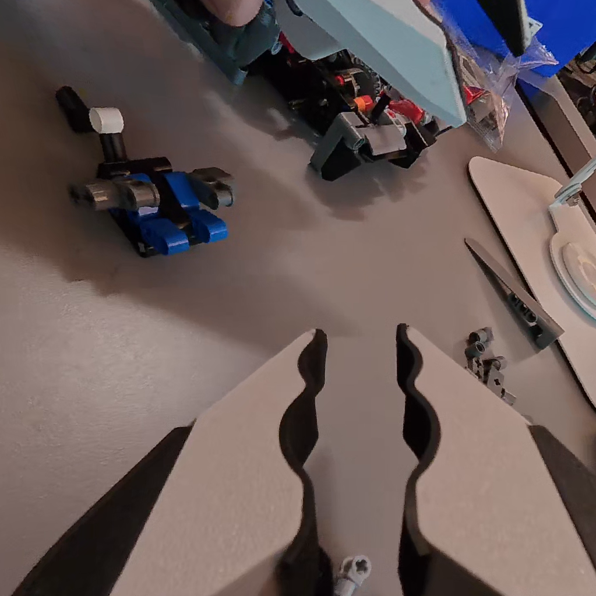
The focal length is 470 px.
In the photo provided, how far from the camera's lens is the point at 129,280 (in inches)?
6.79

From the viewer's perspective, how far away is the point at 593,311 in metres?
0.33

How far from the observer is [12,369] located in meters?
0.14

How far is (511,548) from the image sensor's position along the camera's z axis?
0.198 ft

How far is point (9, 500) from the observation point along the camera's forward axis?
0.394ft

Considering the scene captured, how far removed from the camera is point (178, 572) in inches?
2.49

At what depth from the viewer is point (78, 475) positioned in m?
0.13

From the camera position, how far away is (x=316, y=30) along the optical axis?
178 mm
